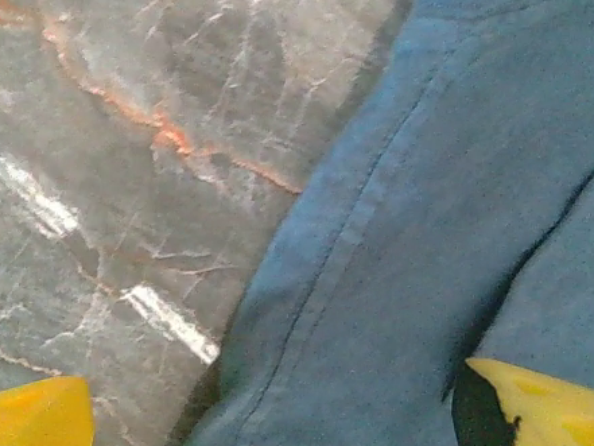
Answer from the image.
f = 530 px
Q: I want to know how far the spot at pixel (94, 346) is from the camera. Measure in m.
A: Along the camera's viewing axis, the spot at pixel (94, 346) is 0.14 m out.
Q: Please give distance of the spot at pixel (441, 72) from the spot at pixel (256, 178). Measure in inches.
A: The estimated distance from the spot at pixel (256, 178) to the spot at pixel (441, 72) is 2 in.
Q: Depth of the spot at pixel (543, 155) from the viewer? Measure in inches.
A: From where the picture was taken, the spot at pixel (543, 155) is about 5 in away.
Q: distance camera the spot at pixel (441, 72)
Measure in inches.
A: In this image, the depth of the spot at pixel (441, 72) is roughly 5 in.
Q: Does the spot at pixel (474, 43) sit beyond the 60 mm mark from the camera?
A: yes
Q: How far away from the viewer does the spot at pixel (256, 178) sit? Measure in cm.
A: From where the picture was taken, the spot at pixel (256, 178) is about 13 cm away.
